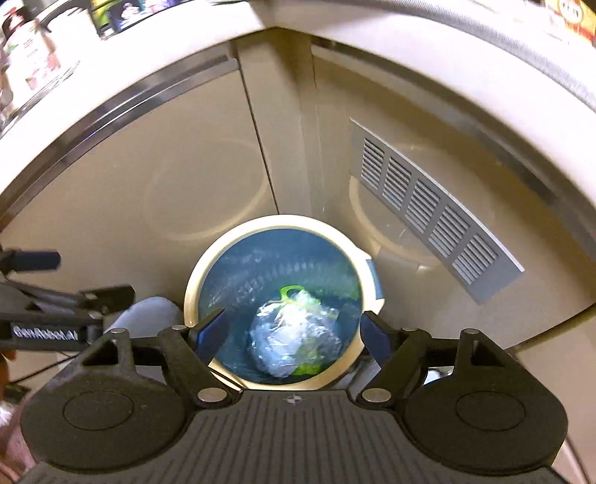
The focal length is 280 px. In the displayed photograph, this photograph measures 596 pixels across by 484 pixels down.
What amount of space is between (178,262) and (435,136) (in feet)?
1.338

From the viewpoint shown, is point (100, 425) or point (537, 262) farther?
point (537, 262)

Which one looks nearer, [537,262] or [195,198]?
[537,262]

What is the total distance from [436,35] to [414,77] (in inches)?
1.80

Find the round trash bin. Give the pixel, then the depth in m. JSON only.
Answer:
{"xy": [194, 283], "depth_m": 0.421}

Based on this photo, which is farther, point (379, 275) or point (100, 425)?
point (379, 275)

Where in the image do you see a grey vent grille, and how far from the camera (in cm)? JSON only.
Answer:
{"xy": [432, 209], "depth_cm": 24.1}

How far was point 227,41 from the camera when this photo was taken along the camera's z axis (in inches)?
8.81

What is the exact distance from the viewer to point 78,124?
189 millimetres

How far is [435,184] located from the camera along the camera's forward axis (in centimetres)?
21.9

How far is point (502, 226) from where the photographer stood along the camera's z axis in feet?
0.560

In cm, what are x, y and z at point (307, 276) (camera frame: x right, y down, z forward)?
(2.0, 5.6, 59.0)

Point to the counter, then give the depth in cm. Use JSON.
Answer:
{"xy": [410, 56], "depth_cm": 13.6}

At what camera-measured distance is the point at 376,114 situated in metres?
0.234

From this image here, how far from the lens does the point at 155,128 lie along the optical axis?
10.14 inches

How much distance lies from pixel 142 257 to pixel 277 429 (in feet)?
1.321

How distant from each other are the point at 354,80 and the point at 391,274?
27.8 cm

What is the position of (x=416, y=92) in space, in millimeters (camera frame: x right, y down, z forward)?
(87, -116, 170)

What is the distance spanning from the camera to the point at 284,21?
210 millimetres

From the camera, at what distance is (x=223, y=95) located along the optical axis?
280mm

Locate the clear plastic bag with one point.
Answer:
[294,337]
